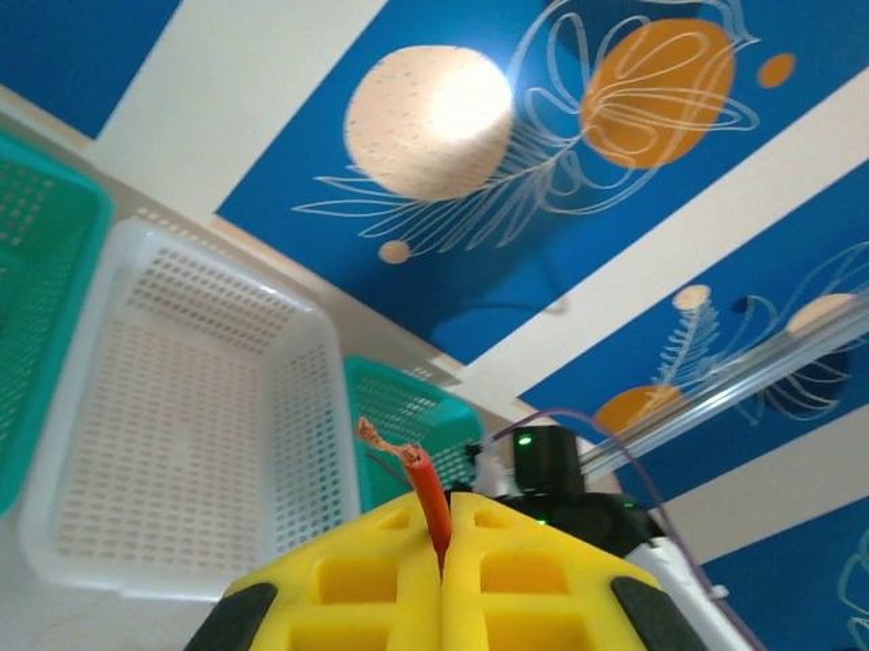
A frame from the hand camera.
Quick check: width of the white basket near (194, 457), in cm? 26.6 centimetres
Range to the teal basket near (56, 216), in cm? 50.0 centimetres
